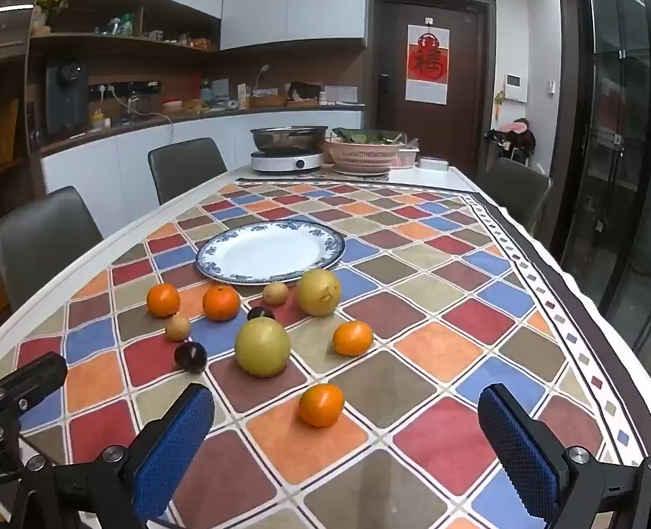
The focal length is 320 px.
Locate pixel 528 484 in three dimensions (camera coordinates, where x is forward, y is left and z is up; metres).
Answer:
(0.057, -0.053, -0.057)

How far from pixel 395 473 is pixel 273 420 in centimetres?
9.7

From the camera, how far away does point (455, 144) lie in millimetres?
2322

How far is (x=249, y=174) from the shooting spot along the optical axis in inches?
40.26

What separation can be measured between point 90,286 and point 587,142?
223.8 centimetres

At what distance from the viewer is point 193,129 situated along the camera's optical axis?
61.94 inches

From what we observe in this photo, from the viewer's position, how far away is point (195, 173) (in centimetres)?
110.6

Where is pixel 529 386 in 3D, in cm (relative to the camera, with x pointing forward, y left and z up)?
(23.1, -18.2, -10.7)

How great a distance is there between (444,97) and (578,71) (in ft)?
3.67

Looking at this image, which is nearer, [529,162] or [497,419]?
[497,419]

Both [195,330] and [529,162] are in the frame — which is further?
[529,162]

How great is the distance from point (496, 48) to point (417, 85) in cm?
72.6

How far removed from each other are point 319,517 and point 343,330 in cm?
15.9

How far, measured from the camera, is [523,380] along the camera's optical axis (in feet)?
0.79

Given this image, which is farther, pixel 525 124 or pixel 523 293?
pixel 525 124

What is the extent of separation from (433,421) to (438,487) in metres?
0.06

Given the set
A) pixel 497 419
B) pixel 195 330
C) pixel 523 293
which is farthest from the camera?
pixel 523 293

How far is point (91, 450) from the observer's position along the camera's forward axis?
0.17m

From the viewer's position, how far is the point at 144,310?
345 millimetres

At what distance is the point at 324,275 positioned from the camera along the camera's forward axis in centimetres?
32.2

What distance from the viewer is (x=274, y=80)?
84.19 inches

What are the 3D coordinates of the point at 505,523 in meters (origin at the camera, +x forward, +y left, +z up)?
(0.128, -0.111, -0.160)

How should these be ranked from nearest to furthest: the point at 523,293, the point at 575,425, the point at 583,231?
the point at 575,425
the point at 523,293
the point at 583,231
